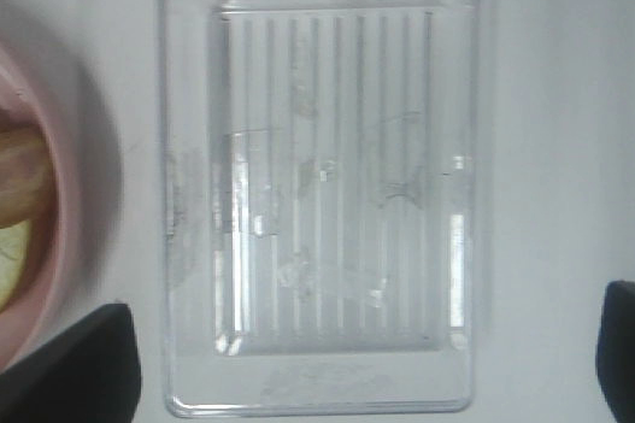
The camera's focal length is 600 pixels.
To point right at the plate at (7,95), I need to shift 16.1 cm left and 0.6 cm up.
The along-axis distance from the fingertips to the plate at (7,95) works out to 18.5 cm.
